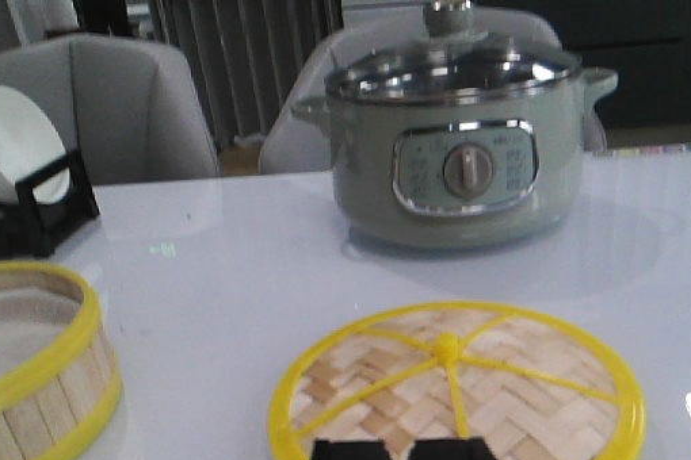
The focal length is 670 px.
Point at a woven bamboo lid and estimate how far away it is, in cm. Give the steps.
Position in the image: (507, 375)
Edges: (281, 382), (643, 435)
Apparent size = √((643 − 281)² + (435 − 382)²) = 366 px
True size ≈ 21.4 cm
Distance = focal length × true size / apparent size = 670 × 21.4 / 366 = 39.2 cm
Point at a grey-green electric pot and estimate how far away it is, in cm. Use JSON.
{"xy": [455, 127], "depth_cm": 53.7}
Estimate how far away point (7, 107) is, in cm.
70.1
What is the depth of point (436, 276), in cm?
58.5
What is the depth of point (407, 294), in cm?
55.9
